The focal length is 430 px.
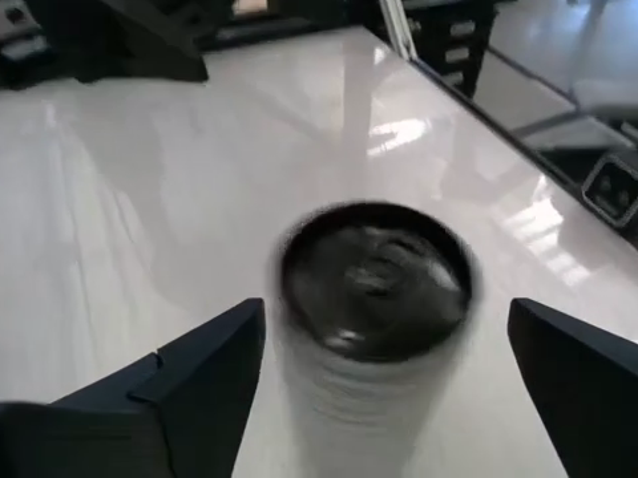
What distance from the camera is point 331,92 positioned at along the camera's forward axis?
507mm

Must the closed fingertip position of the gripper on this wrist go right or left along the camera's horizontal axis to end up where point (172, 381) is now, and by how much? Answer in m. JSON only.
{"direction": "left", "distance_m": 0.040}

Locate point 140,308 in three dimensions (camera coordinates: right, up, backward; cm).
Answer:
(-12.0, -4.7, -29.8)

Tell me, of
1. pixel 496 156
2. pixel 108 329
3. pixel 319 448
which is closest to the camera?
pixel 319 448

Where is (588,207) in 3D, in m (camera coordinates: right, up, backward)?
(0.242, 0.028, -0.368)

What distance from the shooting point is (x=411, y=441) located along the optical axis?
249 millimetres

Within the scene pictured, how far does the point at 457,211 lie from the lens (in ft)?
1.214

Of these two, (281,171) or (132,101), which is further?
(132,101)

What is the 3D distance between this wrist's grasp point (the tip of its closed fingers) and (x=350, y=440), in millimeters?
173

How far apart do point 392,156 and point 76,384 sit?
0.319m

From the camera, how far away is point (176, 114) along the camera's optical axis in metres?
0.466

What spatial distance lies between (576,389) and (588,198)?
13.73 inches

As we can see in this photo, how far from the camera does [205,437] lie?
0.074 m

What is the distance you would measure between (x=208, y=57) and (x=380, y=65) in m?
0.223

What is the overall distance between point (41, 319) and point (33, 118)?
0.869ft

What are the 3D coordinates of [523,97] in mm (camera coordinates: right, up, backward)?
(972, 675, -1982)

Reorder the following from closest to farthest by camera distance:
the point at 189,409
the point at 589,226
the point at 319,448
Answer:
the point at 189,409 < the point at 319,448 < the point at 589,226

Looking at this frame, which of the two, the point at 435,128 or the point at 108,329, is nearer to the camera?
the point at 108,329

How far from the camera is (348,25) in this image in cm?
63.9

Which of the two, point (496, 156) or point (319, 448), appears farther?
point (496, 156)

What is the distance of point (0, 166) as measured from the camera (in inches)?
15.83

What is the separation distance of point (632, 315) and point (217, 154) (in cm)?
37.4

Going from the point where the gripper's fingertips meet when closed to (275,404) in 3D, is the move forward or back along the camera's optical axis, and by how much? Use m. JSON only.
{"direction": "forward", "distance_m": 0.150}

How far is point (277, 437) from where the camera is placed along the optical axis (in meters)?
0.246

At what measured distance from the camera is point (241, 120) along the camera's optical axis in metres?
0.462

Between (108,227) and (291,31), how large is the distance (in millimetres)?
395

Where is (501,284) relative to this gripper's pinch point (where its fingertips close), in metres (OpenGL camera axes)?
(0.121, -0.015, -0.207)
